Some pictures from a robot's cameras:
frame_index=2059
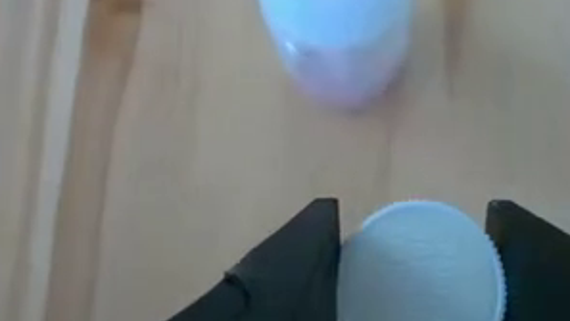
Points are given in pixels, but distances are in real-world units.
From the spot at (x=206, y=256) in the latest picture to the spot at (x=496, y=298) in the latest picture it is 3.9in.
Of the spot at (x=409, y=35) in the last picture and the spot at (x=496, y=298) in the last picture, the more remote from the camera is the spot at (x=409, y=35) in the last picture.
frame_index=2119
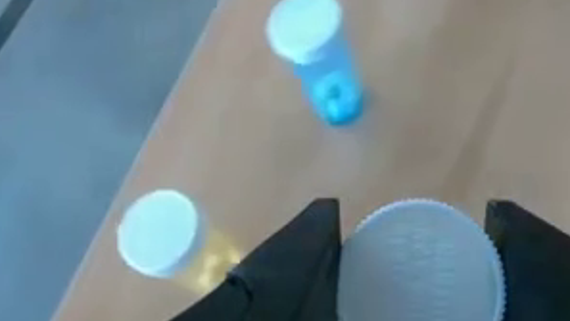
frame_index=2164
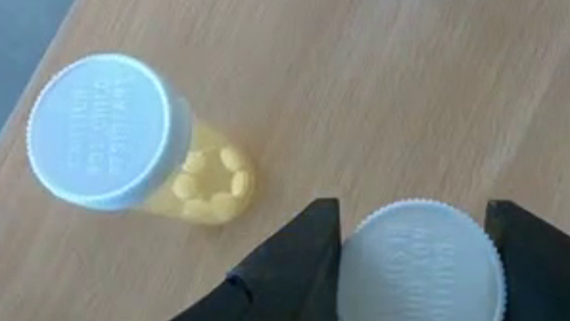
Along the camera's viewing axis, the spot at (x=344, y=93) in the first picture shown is 6.2in out.
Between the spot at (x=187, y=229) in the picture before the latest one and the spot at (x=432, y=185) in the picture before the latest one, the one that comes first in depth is the spot at (x=187, y=229) in the picture before the latest one.
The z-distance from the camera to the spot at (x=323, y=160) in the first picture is 6.8in.
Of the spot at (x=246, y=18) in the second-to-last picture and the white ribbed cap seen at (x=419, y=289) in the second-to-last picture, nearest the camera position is the white ribbed cap seen at (x=419, y=289) in the second-to-last picture.
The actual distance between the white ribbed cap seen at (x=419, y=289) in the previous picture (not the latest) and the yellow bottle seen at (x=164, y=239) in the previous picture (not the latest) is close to 5.0in.
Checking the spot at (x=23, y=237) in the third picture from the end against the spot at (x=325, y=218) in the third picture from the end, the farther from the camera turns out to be the spot at (x=23, y=237) in the third picture from the end.
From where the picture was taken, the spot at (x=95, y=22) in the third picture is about 7.3in away.
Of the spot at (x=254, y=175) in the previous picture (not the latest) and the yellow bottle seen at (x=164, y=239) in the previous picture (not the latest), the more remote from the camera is the spot at (x=254, y=175) in the previous picture (not the latest).
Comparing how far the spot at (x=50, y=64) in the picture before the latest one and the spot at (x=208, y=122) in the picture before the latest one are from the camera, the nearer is the spot at (x=208, y=122) in the picture before the latest one.
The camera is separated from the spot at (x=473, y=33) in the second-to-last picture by 10.5in.
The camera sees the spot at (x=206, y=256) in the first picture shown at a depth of 6.8in.
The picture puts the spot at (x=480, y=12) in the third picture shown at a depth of 6.2in.
